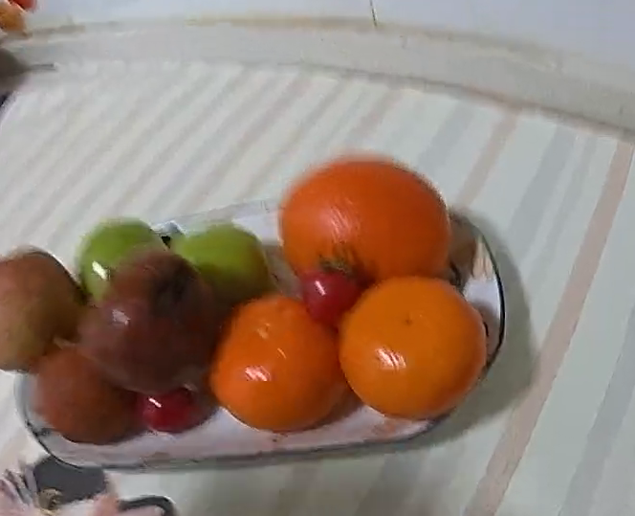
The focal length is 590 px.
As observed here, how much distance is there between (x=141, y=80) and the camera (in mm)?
575

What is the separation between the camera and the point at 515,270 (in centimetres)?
32.8

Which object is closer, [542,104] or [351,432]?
[351,432]

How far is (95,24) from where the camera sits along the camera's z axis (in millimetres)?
606

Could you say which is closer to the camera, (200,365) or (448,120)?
(200,365)

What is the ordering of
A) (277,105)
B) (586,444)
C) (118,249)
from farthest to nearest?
1. (277,105)
2. (118,249)
3. (586,444)

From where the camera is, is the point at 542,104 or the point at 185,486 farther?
the point at 542,104

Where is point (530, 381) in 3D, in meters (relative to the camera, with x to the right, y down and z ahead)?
(0.109, 0.060, 0.283)

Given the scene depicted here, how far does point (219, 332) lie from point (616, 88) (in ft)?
1.015

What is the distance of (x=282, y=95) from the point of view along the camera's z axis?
491 mm

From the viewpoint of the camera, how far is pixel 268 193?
1.358 feet

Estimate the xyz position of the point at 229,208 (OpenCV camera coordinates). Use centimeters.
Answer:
(-6.2, -3.6, 41.3)

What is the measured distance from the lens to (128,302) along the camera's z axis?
24.6cm

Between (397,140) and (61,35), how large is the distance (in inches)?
18.22

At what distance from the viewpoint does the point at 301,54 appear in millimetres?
497

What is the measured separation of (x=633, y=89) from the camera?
0.357 metres

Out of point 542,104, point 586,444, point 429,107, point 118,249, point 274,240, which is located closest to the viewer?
point 586,444

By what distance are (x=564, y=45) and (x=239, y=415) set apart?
329mm

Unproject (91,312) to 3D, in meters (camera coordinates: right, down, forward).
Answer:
(-0.104, 0.021, 0.259)

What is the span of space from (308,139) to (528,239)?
18.4 cm

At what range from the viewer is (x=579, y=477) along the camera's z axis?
0.803 feet

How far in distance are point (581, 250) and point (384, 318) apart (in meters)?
0.158

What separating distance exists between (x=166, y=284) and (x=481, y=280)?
0.156 m
